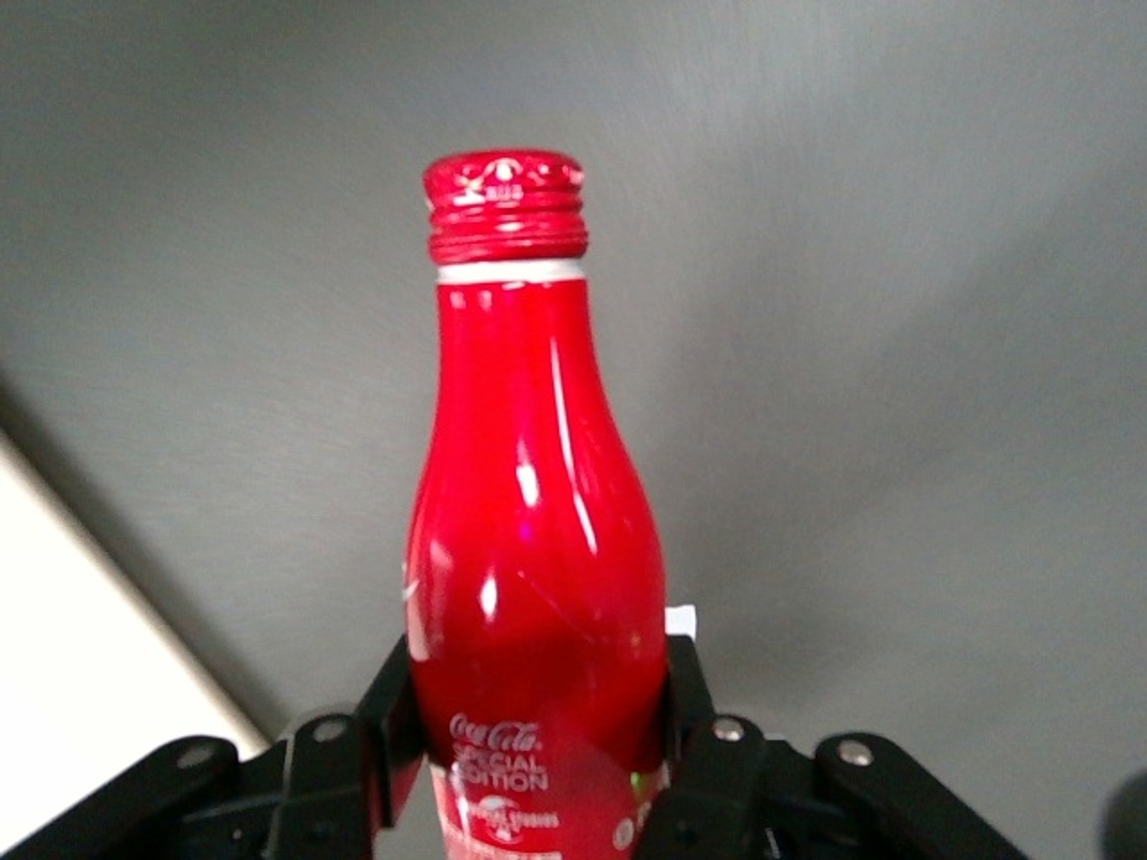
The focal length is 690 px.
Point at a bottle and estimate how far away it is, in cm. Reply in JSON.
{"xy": [534, 577], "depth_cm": 10.5}
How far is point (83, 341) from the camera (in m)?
0.230
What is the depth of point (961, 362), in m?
0.220
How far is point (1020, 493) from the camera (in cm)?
22.6
